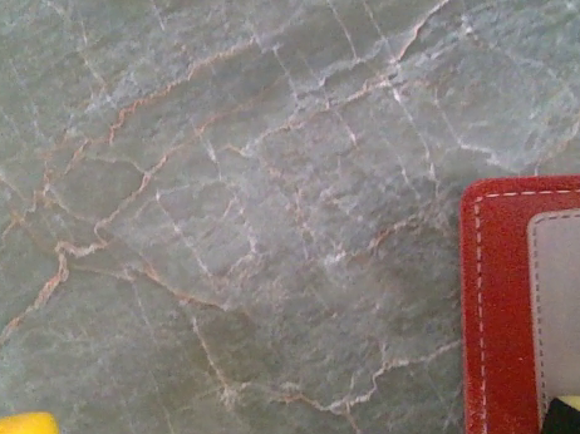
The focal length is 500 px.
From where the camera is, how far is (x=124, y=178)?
11.8 cm

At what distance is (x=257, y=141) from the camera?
0.362ft

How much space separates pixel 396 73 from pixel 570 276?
2.08 inches

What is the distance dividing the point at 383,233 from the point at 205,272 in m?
0.04

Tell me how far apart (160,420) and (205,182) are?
5.8 cm

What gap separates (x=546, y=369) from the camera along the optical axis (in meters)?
0.09

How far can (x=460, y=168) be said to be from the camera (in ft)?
0.33

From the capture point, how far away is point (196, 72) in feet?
0.38

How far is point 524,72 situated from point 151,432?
0.375 feet

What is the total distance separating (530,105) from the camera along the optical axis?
0.10 metres

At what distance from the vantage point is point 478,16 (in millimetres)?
100

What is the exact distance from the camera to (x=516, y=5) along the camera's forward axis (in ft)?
0.32

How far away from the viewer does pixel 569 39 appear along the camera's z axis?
9.6 cm

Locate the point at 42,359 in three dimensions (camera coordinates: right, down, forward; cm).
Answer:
(-6.3, 3.6, 12.3)

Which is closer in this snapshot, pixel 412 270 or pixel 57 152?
pixel 412 270

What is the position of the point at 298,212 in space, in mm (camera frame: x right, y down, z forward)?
(2, -1, 108)

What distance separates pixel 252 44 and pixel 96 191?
0.05m

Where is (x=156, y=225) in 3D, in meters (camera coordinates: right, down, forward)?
(-0.031, 0.002, 0.116)

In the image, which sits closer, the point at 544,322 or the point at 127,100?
the point at 544,322

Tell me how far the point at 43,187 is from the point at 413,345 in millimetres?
96

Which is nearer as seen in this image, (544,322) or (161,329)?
(544,322)
